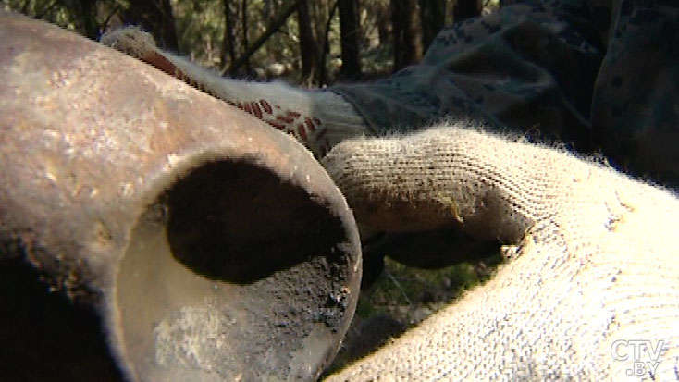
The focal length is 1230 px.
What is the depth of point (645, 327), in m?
0.527
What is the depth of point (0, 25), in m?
0.483
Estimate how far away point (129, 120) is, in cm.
46.8
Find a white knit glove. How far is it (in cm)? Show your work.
Position in the image: (255, 97)
Edges: (102, 36), (368, 132)
Apparent size = √((368 - 102)² + (132 - 36)²) = 283 px
Actual size ≈ 17.0 cm
Distance = focal length × actual size / apparent size = 1230 × 17.0 / 283 = 73.9 cm
